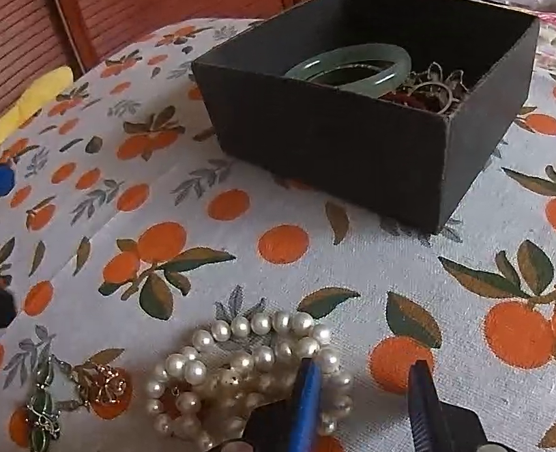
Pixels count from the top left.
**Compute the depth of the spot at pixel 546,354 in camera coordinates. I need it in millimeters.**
Depth: 114 mm.

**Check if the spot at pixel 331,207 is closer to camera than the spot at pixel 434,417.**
no

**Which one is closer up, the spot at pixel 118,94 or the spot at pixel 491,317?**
Pretty sure it's the spot at pixel 491,317.

